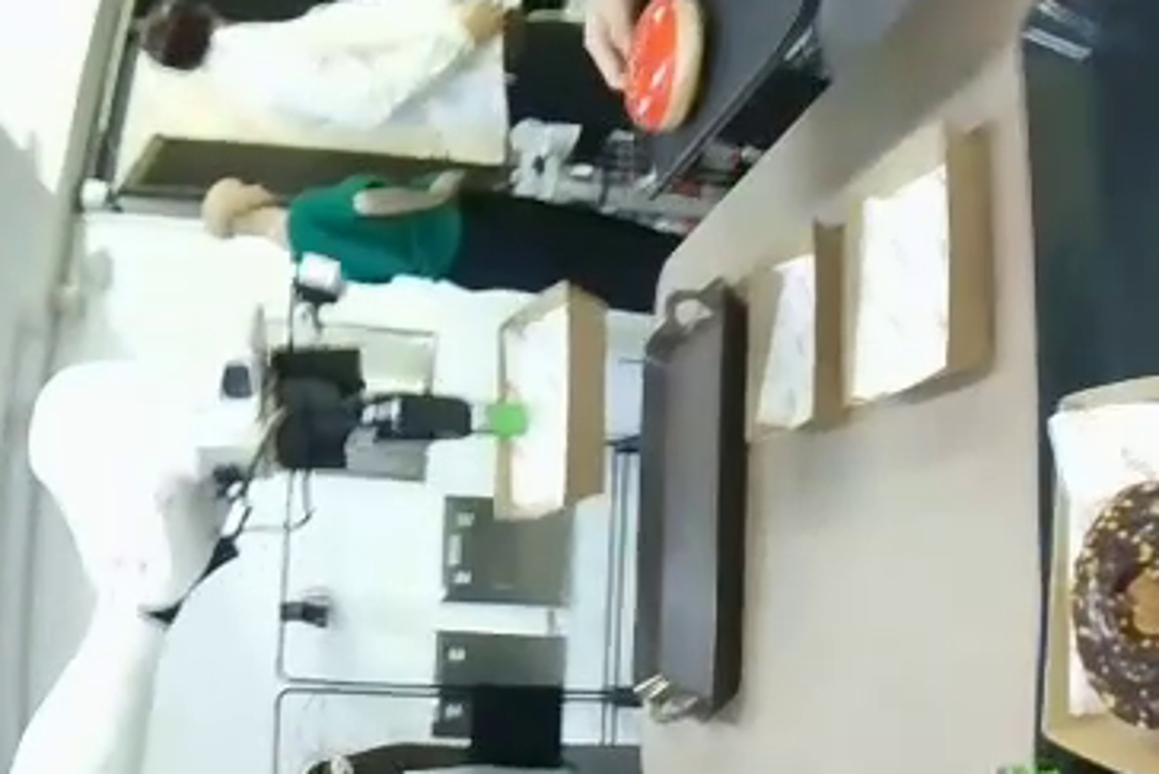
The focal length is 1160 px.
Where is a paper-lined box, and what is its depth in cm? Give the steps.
Location: (552, 342)
Edge pixels: (548, 512), (554, 289)
Size in pixels = √((554 - 548)² + (512 - 289)²) = 223 px
Real size ≈ 14.9 cm
Distance = focal length × real size / size in pixels = 1160 × 14.9 / 223 = 77.5 cm
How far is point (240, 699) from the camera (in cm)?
410.4
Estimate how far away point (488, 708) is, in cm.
266.2
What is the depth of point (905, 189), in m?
0.655
